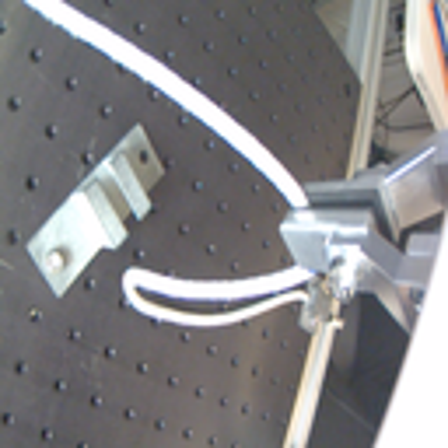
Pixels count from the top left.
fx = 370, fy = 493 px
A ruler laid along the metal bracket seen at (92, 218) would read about 88 millimetres.
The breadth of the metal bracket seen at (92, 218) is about 32 millimetres.
